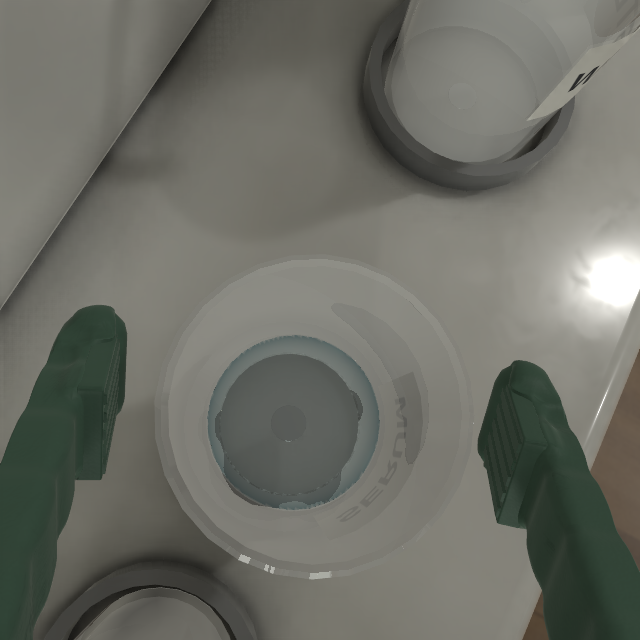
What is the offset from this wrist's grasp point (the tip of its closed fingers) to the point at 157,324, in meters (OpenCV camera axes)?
(-0.075, -0.017, 0.112)

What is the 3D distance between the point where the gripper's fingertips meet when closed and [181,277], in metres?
0.140

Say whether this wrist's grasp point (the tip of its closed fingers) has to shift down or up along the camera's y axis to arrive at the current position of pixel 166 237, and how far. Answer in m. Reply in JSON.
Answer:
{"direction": "up", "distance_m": 0.060}

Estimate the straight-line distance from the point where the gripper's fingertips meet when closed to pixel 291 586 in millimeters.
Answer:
139

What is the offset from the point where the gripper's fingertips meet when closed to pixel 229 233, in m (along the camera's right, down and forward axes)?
(-0.042, -0.062, 0.124)

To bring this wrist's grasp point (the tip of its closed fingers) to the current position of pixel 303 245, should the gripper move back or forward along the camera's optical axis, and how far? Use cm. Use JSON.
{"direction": "forward", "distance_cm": 12.7}

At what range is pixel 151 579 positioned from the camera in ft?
0.818

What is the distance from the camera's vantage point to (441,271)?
307 mm

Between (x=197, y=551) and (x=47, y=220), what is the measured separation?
16.4 centimetres

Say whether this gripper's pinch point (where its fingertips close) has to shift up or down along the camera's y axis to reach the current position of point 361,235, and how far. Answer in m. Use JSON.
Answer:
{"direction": "up", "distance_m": 0.062}

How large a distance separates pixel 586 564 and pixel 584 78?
20.8cm

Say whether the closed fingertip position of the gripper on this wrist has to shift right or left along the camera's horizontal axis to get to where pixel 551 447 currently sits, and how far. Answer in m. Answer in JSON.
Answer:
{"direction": "right", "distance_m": 0.057}

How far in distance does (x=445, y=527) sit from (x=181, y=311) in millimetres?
162

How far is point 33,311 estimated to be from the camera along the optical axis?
283 millimetres

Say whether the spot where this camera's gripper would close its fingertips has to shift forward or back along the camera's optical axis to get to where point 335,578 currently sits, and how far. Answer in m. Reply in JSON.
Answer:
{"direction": "forward", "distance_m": 0.098}

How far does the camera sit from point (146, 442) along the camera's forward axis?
277 millimetres

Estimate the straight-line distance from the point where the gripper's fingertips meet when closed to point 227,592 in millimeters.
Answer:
135

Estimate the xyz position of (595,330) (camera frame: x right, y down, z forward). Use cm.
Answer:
(14.2, 0.5, 31.0)

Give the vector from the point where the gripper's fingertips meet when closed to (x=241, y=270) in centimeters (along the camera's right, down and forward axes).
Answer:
(-3.6, -4.3, 12.1)

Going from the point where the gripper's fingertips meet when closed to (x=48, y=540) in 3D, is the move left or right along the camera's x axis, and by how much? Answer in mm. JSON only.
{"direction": "left", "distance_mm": 43}
